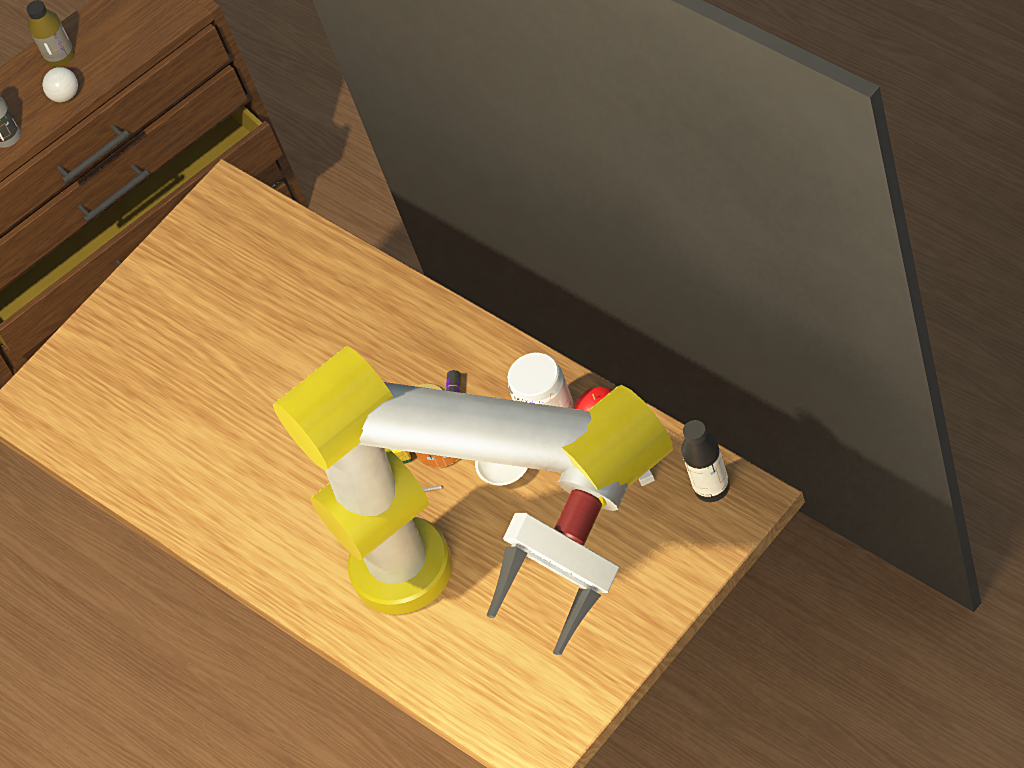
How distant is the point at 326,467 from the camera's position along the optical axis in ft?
13.221

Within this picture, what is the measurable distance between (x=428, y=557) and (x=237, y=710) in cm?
91.9

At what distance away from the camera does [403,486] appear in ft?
13.948

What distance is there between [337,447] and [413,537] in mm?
369

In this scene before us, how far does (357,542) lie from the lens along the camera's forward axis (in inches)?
166.90

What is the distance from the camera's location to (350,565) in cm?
442.1

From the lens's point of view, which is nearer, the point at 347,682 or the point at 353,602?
the point at 353,602

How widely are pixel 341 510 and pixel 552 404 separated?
36.8 cm

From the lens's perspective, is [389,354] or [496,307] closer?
[389,354]

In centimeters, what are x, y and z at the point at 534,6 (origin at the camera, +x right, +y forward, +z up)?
(3.1, 443.5, 51.7)

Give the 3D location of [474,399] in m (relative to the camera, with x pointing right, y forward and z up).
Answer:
(-0.047, 4.054, -0.019)

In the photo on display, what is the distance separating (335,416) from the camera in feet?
13.115

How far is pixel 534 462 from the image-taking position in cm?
406.0

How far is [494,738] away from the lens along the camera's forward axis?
13.980 ft

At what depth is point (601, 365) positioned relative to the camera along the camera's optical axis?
528.8cm

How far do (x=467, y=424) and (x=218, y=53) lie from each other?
5.002 ft

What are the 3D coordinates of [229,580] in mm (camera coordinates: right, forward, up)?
(-392, 4493, -272)

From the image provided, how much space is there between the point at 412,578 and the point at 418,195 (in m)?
1.045

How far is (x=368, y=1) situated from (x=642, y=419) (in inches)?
40.84

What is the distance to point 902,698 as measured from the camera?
16.276 feet
